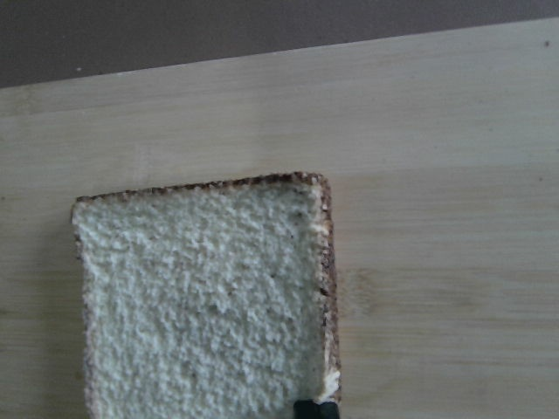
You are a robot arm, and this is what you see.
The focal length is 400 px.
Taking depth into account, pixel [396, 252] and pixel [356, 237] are 16 mm apart.
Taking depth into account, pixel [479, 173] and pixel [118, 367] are 151 mm apart.
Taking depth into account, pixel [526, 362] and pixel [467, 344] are 20 mm apart.
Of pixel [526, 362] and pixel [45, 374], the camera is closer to pixel [526, 362].
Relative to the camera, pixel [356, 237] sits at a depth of 158 mm.
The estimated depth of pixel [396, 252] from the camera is 155 mm.
